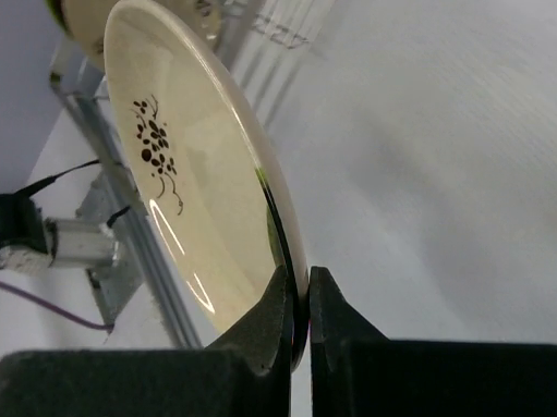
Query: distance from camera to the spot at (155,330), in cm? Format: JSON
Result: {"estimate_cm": 51.4}
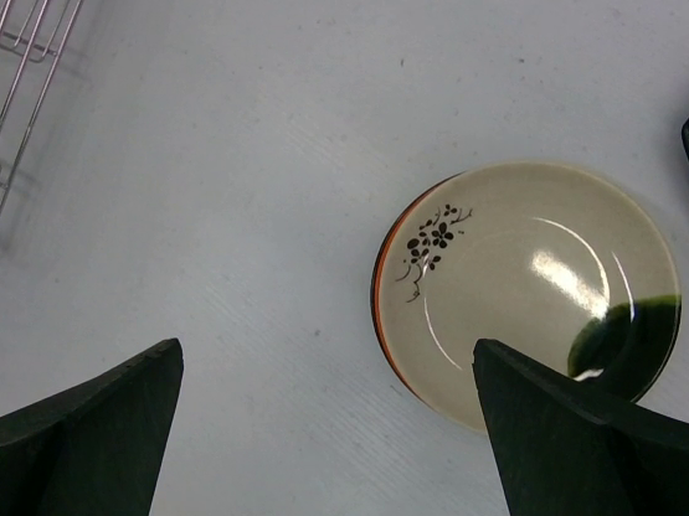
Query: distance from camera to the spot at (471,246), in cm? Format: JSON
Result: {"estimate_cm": 29.1}
